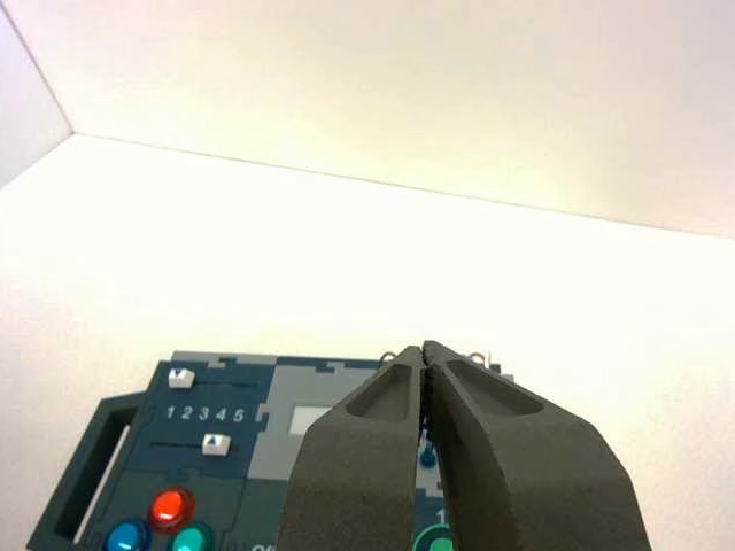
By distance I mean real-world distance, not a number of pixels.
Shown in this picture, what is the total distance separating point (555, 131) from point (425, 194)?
0.196 meters

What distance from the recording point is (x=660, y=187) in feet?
1.834

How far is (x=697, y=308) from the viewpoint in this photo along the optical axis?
1.691 feet

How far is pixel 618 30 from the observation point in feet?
1.517

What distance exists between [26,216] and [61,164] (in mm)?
129

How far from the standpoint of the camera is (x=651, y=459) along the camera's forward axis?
415mm

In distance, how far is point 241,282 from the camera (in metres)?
0.606

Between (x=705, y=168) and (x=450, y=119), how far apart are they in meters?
0.295

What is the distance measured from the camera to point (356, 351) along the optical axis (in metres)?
0.522

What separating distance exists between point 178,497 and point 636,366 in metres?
0.428

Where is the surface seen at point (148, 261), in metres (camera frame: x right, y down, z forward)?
(-0.283, -0.019, 0.649)

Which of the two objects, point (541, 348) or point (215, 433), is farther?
point (541, 348)

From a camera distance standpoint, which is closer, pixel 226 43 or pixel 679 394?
pixel 679 394

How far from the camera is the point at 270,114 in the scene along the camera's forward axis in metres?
0.694

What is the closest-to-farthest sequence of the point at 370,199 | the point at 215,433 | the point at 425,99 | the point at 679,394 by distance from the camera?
the point at 215,433
the point at 679,394
the point at 425,99
the point at 370,199

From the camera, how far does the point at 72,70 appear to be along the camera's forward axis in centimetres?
77.3

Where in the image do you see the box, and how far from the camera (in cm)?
[231,448], 37.4 cm

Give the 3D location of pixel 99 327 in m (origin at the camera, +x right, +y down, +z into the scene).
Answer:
(-0.309, 0.061, 0.579)
